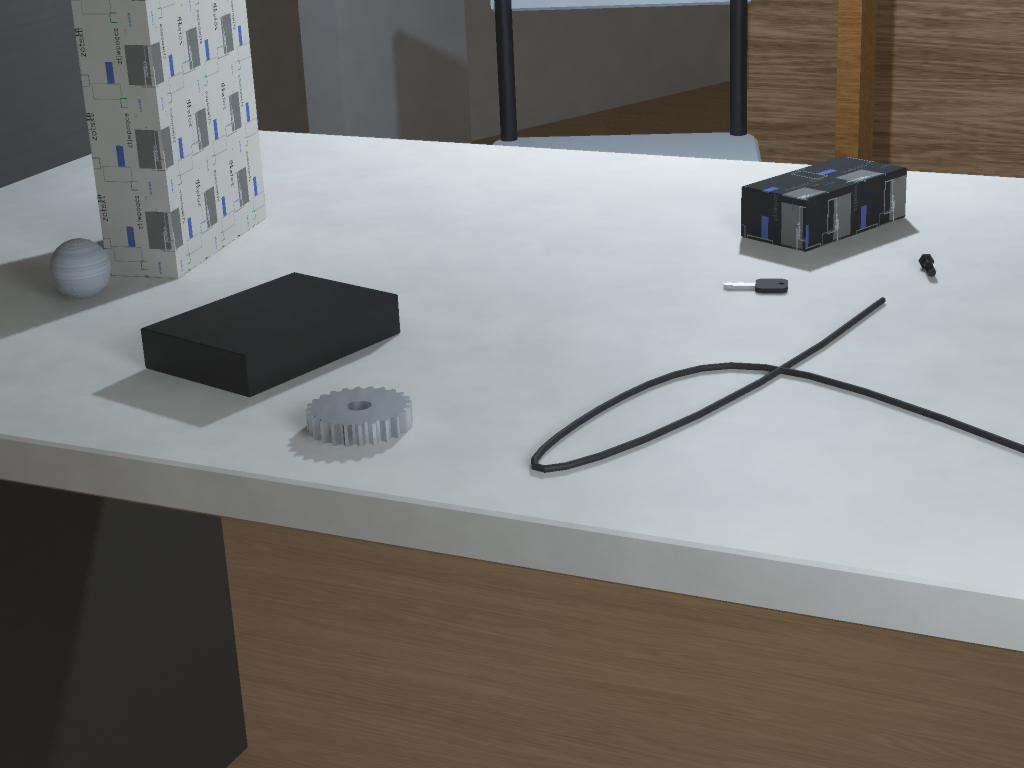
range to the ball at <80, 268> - 1.22 metres
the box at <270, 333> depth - 1.07 metres
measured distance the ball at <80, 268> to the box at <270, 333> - 0.22 metres
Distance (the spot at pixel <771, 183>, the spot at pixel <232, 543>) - 1.46 metres
